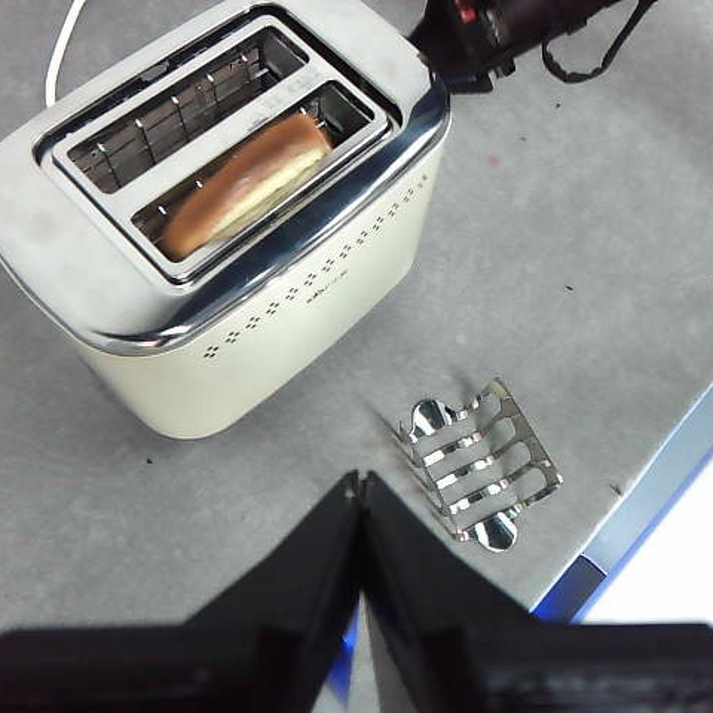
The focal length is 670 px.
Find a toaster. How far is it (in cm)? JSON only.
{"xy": [195, 334], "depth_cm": 31.9}
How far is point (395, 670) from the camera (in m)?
0.089
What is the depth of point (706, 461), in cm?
50.1
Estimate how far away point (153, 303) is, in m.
0.314
